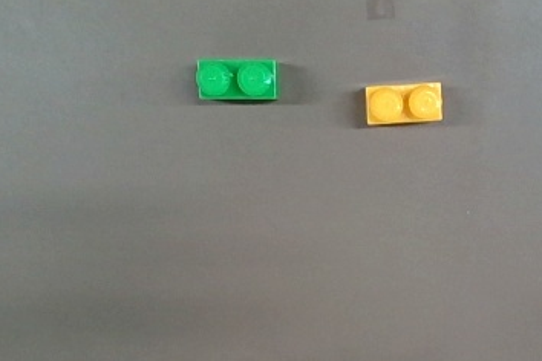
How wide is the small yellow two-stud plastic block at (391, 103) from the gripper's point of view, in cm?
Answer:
3 centimeters
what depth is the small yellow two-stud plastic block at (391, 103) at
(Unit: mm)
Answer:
483 millimeters
